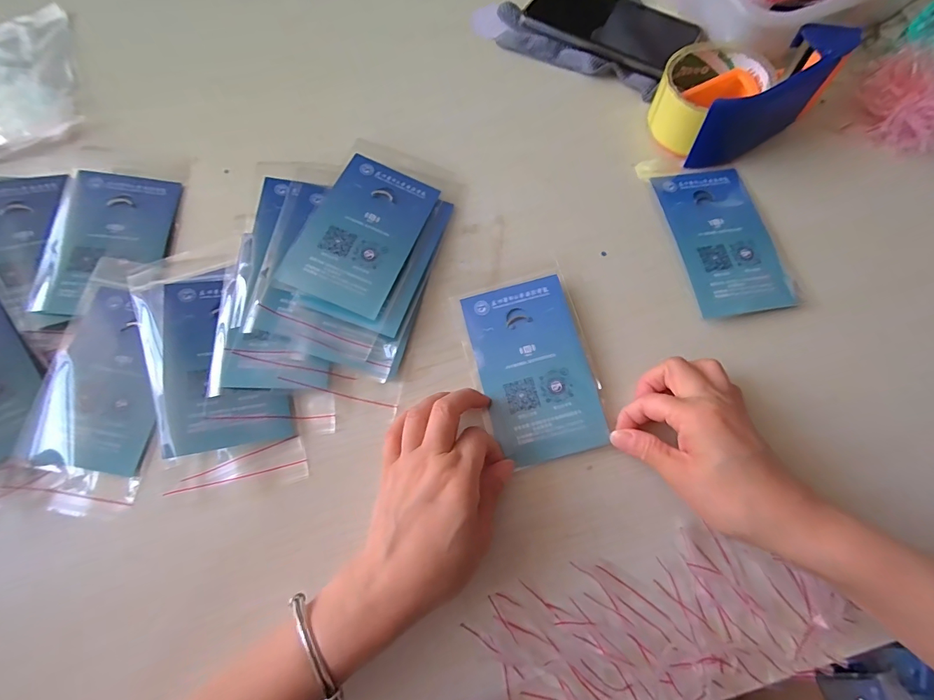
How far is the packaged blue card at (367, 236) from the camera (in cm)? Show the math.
Endpoints: (392, 168), (323, 300)
True span ~ 12.1 cm
Span in the image = sqrt((392 - 323)**2 + (300 - 168)**2) = 149 px
Focal length ~ 410 px
Depth = focal length * true span / span in the image = 410 * 12.1 / 149 = 33.3 cm
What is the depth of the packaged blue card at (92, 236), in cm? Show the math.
Endpoints: (113, 173), (70, 316)
True span ~ 12.7 cm
Span in the image = sqrt((113 - 70)**2 + (316 - 173)**2) = 149 px
Depth = focal length * true span / span in the image = 410 * 12.7 / 149 = 34.9 cm
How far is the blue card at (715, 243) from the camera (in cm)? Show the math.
Endpoints: (697, 172), (753, 313)
True span ~ 12.5 cm
Span in the image = sqrt((753 - 697)**2 + (313 - 172)**2) = 152 px
Depth = focal length * true span / span in the image = 410 * 12.5 / 152 = 33.7 cm
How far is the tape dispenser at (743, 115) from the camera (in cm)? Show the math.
Endpoints: (660, 79), (859, 44)
True span ~ 17.3 cm
Span in the image = sqrt((859 - 660)**2 + (79 - 44)**2) = 202 px
Depth = focal length * true span / span in the image = 410 * 17.3 / 202 = 35.1 cm
